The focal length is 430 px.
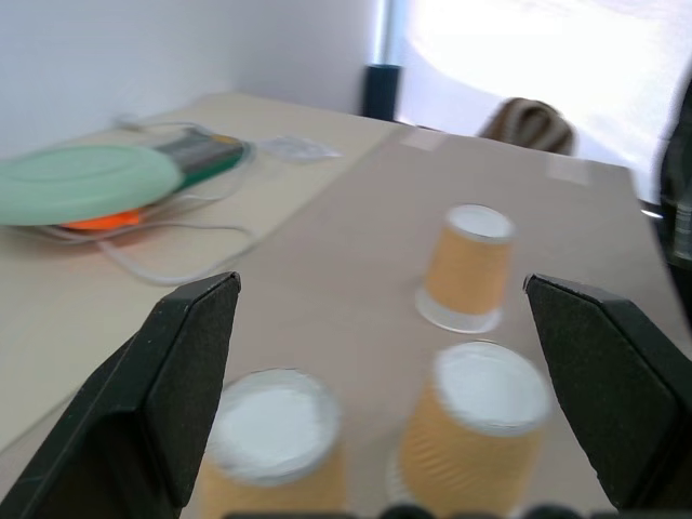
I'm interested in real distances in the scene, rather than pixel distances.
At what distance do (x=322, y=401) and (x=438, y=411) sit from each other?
0.170ft

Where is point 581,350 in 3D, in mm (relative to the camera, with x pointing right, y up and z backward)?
(45, -17, -81)

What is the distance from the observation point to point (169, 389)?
6.4cm

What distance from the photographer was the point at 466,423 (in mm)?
169

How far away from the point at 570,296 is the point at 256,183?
488mm

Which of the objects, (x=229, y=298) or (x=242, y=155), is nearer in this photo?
(x=229, y=298)

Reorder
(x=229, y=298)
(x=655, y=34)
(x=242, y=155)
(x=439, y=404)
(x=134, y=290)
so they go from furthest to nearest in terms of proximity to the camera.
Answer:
(x=655, y=34), (x=242, y=155), (x=134, y=290), (x=439, y=404), (x=229, y=298)

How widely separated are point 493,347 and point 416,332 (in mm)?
132

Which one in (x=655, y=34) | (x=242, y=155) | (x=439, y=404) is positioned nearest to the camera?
(x=439, y=404)

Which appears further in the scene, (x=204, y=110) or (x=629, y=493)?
(x=204, y=110)

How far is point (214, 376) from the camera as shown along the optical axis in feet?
0.277

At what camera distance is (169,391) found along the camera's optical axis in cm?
6.4

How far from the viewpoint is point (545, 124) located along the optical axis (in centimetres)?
115.4

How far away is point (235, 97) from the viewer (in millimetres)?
891

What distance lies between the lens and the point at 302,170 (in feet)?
1.898

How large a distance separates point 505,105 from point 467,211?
105.8cm

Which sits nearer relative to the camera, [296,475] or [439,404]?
[296,475]

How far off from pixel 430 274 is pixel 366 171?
0.937 ft

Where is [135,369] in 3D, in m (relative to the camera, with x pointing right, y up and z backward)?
(-0.031, -0.016, -0.063)

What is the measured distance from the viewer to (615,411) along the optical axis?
0.070 m

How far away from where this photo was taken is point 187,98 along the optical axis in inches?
31.59

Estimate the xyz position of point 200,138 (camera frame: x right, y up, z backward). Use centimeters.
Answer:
(-20.2, 17.0, -58.9)

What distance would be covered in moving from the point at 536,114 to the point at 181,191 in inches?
40.43
